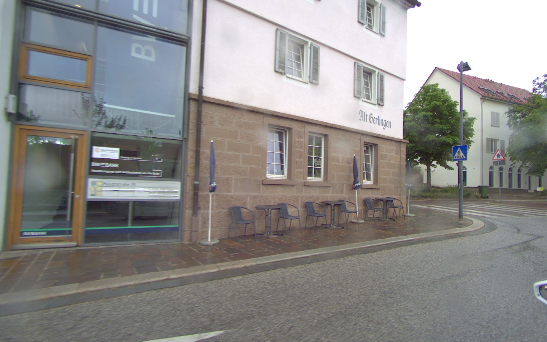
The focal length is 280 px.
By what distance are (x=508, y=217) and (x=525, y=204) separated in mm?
7652

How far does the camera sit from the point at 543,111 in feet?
51.5

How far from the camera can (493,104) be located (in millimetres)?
32972

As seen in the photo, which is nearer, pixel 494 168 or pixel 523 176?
pixel 494 168

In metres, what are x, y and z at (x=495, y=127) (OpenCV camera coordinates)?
(25.87, -5.14, 33.03)

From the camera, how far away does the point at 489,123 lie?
108 feet

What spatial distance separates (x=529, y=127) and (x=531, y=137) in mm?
1203

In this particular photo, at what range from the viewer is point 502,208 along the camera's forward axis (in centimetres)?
1381

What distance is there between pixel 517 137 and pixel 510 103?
66.6 feet

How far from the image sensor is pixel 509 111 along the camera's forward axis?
28039 millimetres

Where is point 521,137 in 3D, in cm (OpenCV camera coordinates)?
(1567, -220, 1788)

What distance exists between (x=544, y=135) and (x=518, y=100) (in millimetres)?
23189

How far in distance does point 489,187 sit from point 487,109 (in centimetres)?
860

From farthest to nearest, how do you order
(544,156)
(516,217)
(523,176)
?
(523,176) → (544,156) → (516,217)

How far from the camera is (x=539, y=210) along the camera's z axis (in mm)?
13014

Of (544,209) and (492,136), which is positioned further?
(492,136)

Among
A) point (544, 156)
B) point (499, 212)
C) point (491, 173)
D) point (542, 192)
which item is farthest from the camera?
point (491, 173)

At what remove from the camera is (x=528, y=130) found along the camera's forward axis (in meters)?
17.1

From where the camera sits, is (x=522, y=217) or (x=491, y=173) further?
(x=491, y=173)

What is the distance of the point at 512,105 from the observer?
92.3 ft

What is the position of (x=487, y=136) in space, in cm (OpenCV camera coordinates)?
(2437, -399, 3231)

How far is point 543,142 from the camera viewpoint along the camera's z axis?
1803 cm

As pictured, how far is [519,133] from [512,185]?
2168 cm
